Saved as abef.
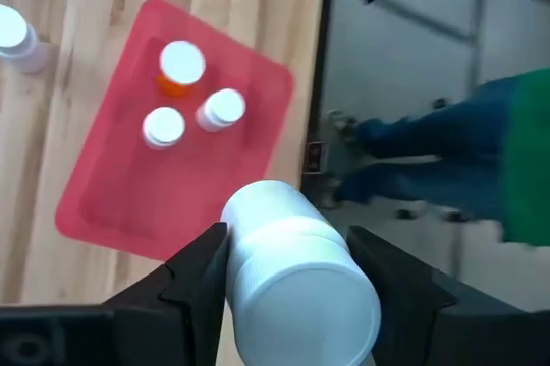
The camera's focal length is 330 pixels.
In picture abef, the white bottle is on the left.
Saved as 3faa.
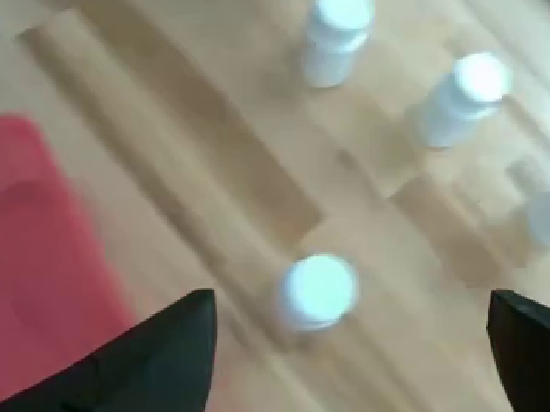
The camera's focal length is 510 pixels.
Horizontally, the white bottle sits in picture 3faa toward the right.
